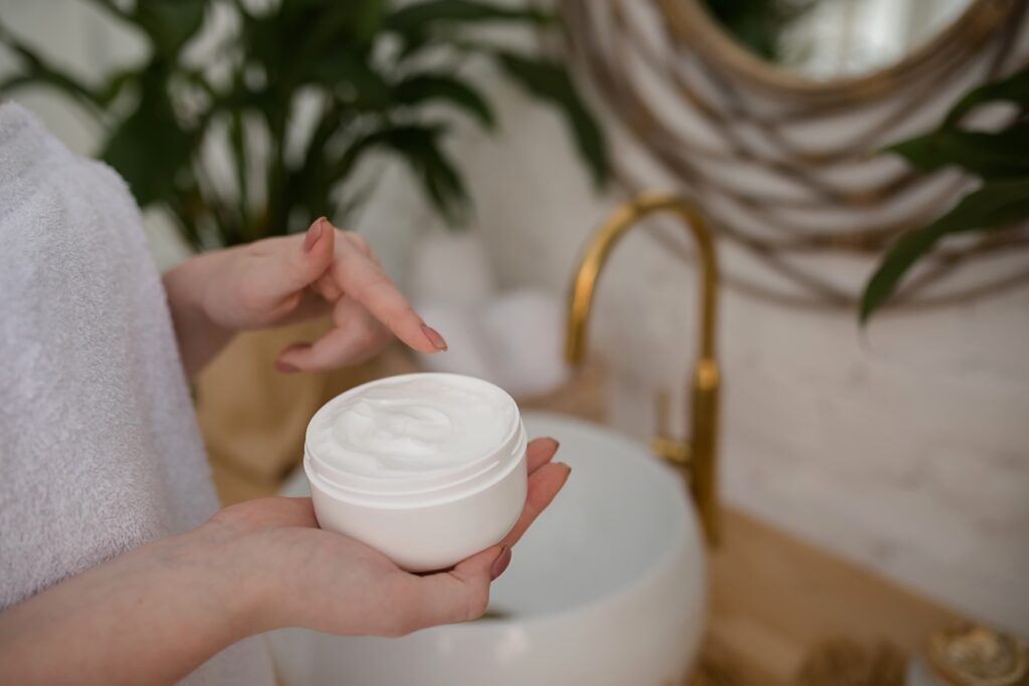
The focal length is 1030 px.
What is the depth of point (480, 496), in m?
0.417
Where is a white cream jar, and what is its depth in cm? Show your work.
Position in the image: (419, 466)
Opposite edges: (303, 462), (524, 470)
Span in the image = sqrt((524 - 303)^2 + (470 - 462)^2) = 221 px
Physical span ≈ 9.1 cm
Depth = focal length * physical span / span in the image = 1030 * 9.1 / 221 = 42.4 cm
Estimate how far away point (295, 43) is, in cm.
99.8
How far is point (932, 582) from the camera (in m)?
0.977
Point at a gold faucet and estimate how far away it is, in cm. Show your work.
Position in the image: (703, 367)
Opposite edges: (627, 203), (716, 542)
Span in the image = sqrt((716 - 627)^2 + (542 - 203)^2) = 350 px
Physical span ≈ 30.3 cm
Depth = focal length * physical span / span in the image = 1030 * 30.3 / 350 = 89.2 cm
